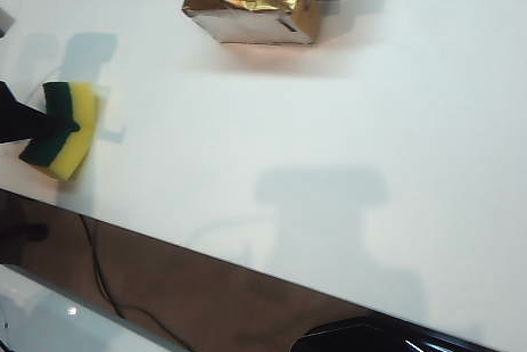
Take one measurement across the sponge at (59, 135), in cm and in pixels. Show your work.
Real span: about 10.1 cm
Edges: (47, 174), (78, 82)
Span in pixels = sqrt((78 - 47)^2 + (174 - 82)^2) = 97 px
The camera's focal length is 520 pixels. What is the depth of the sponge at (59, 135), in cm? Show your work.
Distance from the camera = focal length * real span / span in pixels = 520 * 10.1 / 97 = 54.1 cm
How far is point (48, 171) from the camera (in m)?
0.54
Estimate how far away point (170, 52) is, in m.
0.49
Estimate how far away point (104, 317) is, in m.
0.49
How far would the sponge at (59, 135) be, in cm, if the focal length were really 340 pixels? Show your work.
Distance from the camera = focal length * real span / span in pixels = 340 * 10.1 / 97 = 35.4 cm
